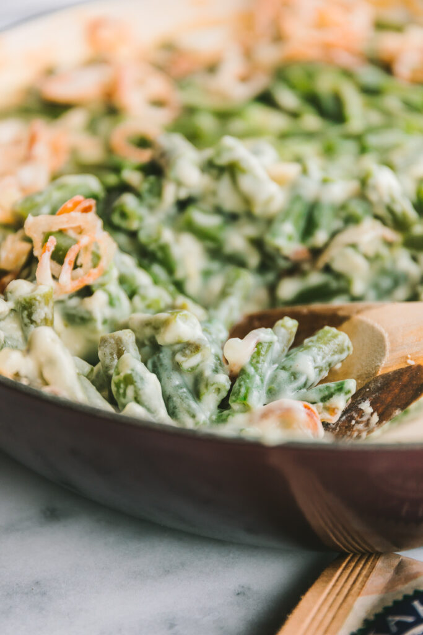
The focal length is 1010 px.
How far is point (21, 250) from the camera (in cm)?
34.5
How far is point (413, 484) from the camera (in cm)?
26.2
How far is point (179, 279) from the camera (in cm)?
38.1
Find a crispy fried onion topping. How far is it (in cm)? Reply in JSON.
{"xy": [78, 254], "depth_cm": 33.4}
